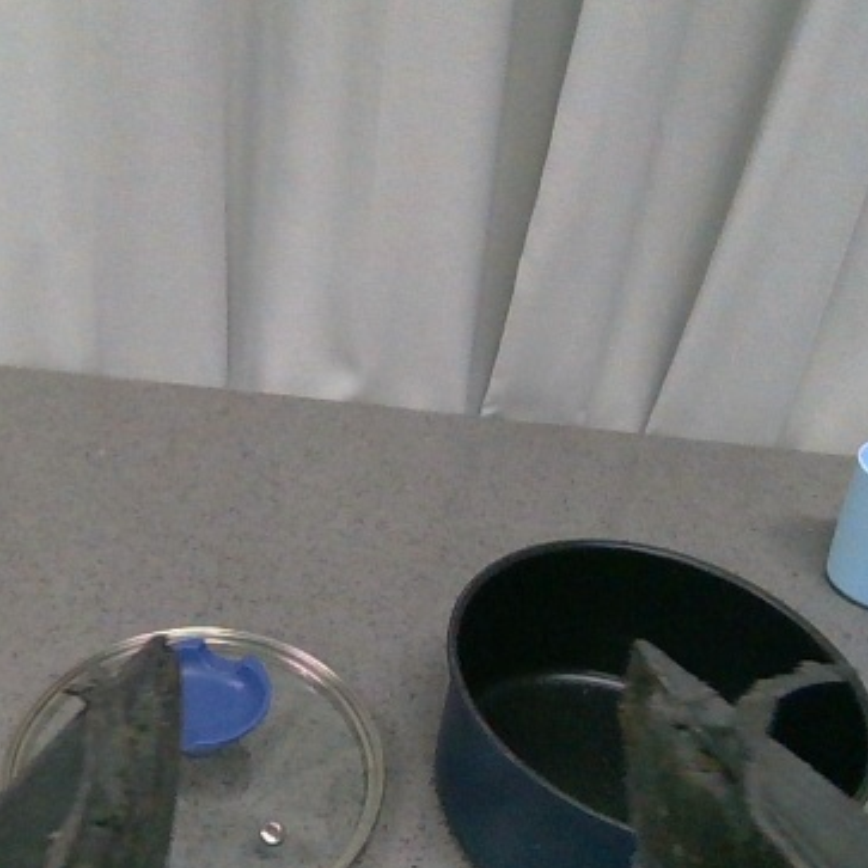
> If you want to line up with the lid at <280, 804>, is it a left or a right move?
left
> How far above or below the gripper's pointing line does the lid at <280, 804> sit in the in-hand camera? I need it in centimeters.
26 cm down
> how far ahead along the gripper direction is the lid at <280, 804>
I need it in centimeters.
21 cm
